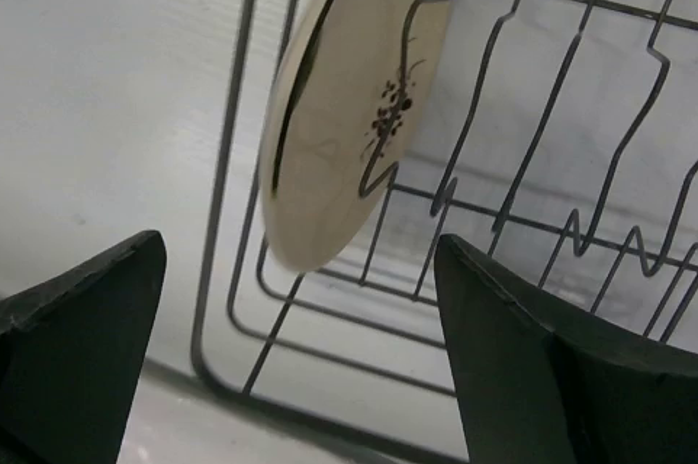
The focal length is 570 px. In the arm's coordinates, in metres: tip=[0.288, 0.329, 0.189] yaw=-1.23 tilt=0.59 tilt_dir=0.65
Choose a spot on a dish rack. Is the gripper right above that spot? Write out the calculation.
Dish rack: pixel (598, 222)
Where the gripper would land: (372, 116)
Gap right in the image ≈ 0.122 m
Gap up in the image ≈ -0.053 m
Image right, in the arm's axes = (cos(yaw), sin(yaw)) = (cos(-1.23), sin(-1.23)) = (0.334, -0.942)
Image up, in the arm's axes = (-sin(yaw), cos(yaw)) = (0.942, 0.334)
Move = gap right × image right + gap up × image up = 0.122 × (0.334, -0.942) + (-0.053) × (0.942, 0.334) = (-0.009, -0.133) m
New position = tip + move = (0.288, 0.329) + (-0.009, -0.133) = (0.279, 0.196) m
Length of the move = √((-0.009)² + (-0.133)²) = 0.133 m
Lined up (within 0.02 m)? 0.133 ≥ 0.02, so no
